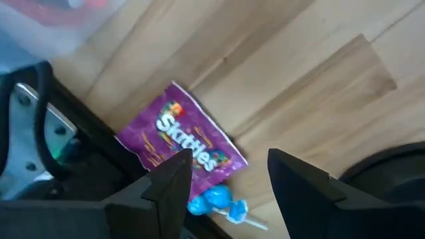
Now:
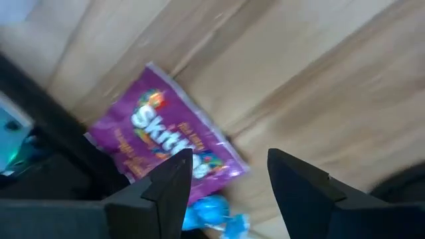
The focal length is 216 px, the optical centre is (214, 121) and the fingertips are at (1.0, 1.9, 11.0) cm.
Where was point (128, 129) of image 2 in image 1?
[153, 132]
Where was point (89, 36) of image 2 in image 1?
[124, 58]
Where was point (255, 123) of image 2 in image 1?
[253, 126]
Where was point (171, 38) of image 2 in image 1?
[190, 63]
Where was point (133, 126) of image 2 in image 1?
[158, 129]
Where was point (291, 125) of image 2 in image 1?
[281, 128]
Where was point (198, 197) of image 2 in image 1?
[207, 186]
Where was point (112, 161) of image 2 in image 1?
[138, 158]
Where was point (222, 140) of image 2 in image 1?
[228, 140]
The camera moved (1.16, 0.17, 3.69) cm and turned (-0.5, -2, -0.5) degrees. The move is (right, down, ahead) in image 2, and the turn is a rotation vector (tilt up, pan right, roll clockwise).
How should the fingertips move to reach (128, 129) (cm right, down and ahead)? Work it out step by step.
Match in image 1: (153, 132)
Lens distortion: small
With the camera's turn undone = (153, 132) rotated by (0.5, 2, 0.5) degrees = (161, 130)
Parallax in x = 161 - 128 = 33 px
Pixels from centre = 161 - 214 = -53 px
Depth = (focal length · move right - pixels from centre · move ahead) / parallax = (216 · 1.16 - (-53) · 3.69) / 33 = (250.56 - (-195.57)) / 33 = 446.13 / 33 = 13.5 cm
Right of the camera = (x - centre x) · depth / focal length = (128 - 214) · 13.5 / 216 = -5.4 cm
Down from the camera = (y - centre y) · depth / focal length = (129 - 121) · 13.5 / 216 = 0.5 cm
From the fingertips = (right, down, depth) - fingertips = (-5.4, 0.5, 13.5) - (1.0, 1.9, 11.0) = (-6.4, -1.4, 2.5) cm
Between the fingers? no
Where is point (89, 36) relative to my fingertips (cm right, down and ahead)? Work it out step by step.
Match in image 1: (124, 58)
Lens distortion: small
With the camera's turn undone = (124, 58) rotated by (0.5, 2, 0.5) degrees = (133, 56)
Parallax in x = 133 - 89 = 44 px
Pixels from centre = 133 - 214 = -81 px
Depth = (focal length · move right - pixels from centre · move ahead) / parallax = (216 · 1.16 - (-81) · 3.69) / 44 = (250.56 - (-298.89)) / 44 = 549.45 / 44 = 12.5 cm
Right of the camera = (x - centre x) · depth / focal length = (89 - 214) · 12.5 / 216 = -7.2 cm
Down from the camera = (y - centre y) · depth / focal length = (36 - 121) · 12.5 / 216 = -4.9 cm
From the fingertips = (right, down, depth) - fingertips = (-7.2, -4.9, 12.5) - (1.0, 1.9, 11.0) = (-8.2, -6.8, 1.5) cm
Between the fingers? no
